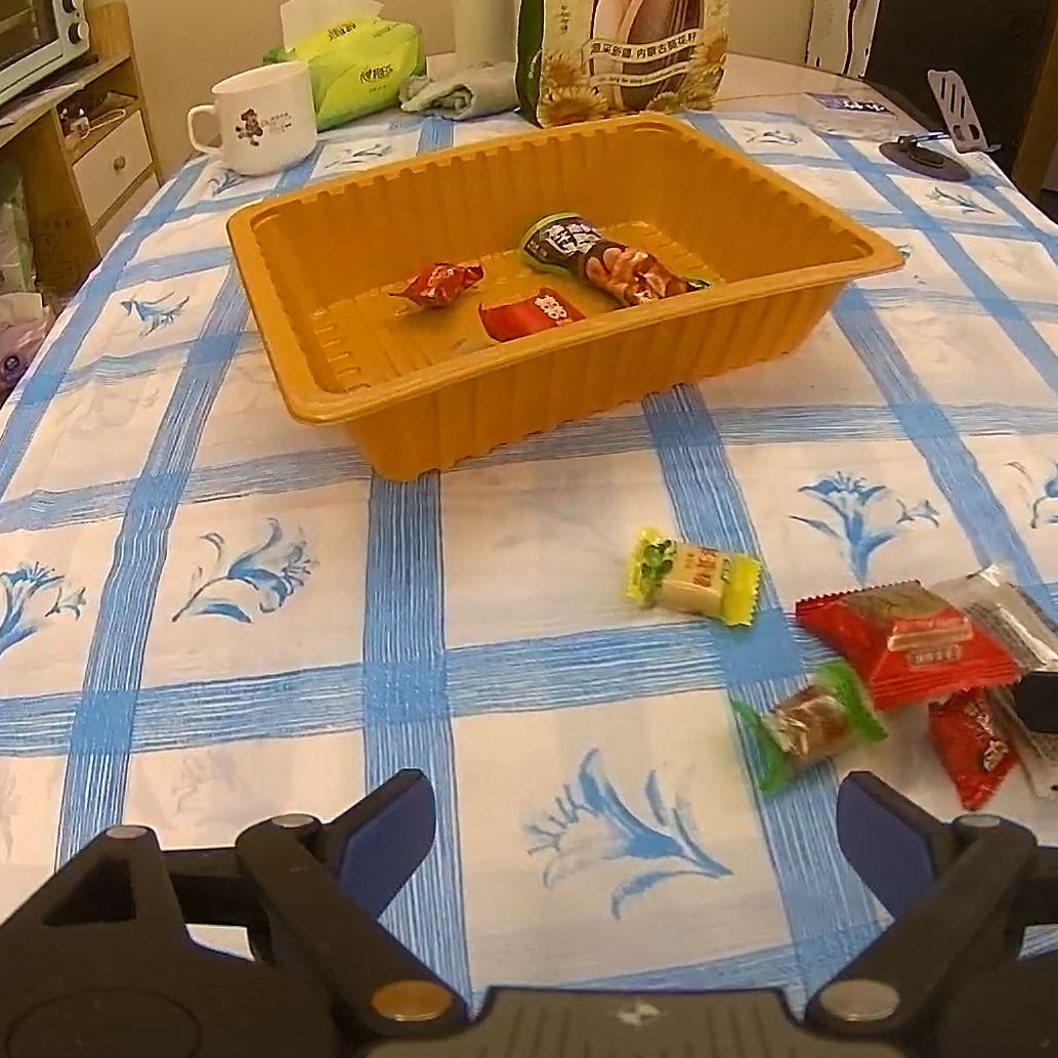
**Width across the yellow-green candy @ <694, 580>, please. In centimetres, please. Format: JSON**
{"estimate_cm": 2.5}

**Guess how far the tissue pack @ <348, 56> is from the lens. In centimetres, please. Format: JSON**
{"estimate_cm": 53.5}

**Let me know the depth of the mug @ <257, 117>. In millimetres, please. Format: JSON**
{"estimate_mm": 455}

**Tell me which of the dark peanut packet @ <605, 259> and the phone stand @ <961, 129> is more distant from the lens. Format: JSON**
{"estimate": "phone stand"}

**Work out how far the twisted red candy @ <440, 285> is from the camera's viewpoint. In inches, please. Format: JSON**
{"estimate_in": 14.1}

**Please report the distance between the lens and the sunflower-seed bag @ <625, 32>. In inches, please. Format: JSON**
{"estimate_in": 19.9}

